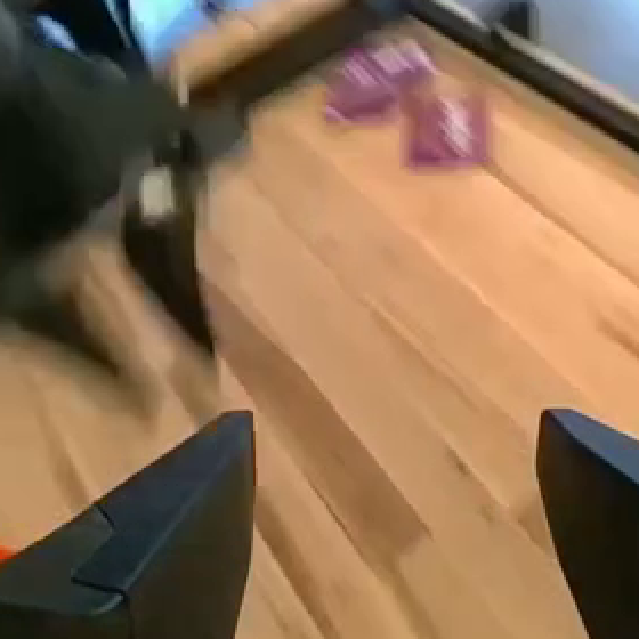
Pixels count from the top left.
- How far into the scene is the purple packet @ <446, 117>, counting from the camera (cm)? Just the number.
= 66.5
- Does a 5 centimetres opening suffice to grasp the purple packet @ <446, 117> across its width?
= Nope
